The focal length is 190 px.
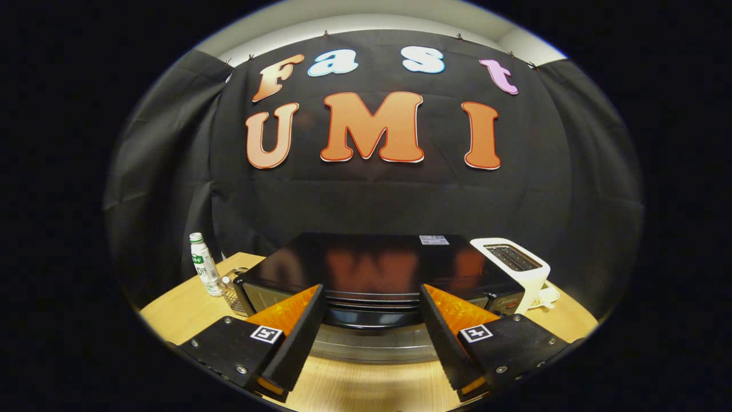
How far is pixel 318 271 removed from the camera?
193mm

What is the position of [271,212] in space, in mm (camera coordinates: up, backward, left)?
(8, -669, 399)

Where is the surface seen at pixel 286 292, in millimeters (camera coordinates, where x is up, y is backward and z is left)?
(-85, -148, 80)

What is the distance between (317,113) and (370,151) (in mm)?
263

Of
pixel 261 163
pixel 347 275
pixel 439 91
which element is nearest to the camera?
pixel 347 275

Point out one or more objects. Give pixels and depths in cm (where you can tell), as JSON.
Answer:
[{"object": "black toaster oven", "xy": [377, 272], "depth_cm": 19.6}, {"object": "wooden table", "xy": [189, 309]}]

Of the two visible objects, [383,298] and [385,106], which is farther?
[385,106]

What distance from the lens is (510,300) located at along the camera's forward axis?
129 mm

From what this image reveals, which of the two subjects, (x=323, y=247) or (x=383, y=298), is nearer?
(x=383, y=298)

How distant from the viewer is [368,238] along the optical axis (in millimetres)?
303

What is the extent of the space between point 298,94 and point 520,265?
91.1 cm

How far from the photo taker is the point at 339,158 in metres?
0.58

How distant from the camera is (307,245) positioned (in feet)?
0.88

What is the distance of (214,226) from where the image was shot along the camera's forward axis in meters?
0.70

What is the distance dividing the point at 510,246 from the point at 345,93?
2.398 ft

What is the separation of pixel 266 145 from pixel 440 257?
2.430 ft

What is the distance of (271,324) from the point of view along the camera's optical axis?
0.08m

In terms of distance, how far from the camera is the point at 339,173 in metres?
0.60
